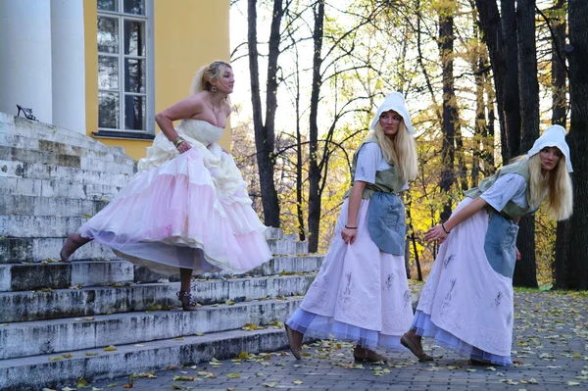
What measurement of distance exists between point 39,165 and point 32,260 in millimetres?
2859

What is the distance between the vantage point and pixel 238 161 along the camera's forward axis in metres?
28.8

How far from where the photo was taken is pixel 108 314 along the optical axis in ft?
22.7

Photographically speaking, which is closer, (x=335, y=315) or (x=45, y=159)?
(x=335, y=315)

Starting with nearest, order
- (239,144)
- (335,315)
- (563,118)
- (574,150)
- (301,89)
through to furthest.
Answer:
(335,315) → (574,150) → (563,118) → (301,89) → (239,144)

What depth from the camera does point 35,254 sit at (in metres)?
7.37

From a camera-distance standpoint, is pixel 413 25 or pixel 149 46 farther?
pixel 413 25

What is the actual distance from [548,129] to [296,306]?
3.20 m

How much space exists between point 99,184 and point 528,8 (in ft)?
34.7

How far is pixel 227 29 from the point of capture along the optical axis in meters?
19.8

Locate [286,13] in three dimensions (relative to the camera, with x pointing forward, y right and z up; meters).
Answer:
(24.80, -0.21, 5.26)

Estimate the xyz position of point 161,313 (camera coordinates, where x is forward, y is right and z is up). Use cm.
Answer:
(709, -109, -97)

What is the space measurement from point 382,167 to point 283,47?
745 inches

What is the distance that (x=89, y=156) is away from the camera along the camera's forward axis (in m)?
11.9

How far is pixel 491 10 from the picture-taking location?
17.7 m

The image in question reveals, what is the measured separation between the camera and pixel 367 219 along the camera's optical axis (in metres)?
6.81

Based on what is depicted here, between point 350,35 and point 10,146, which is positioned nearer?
point 10,146

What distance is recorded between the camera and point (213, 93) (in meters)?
7.61

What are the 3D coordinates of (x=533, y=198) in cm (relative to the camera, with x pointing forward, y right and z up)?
(689, 192, -2)

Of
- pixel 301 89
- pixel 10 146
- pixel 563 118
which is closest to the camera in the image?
pixel 10 146

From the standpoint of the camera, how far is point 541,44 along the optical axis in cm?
2341

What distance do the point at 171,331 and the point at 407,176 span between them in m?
2.29

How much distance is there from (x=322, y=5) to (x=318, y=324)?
19733 millimetres
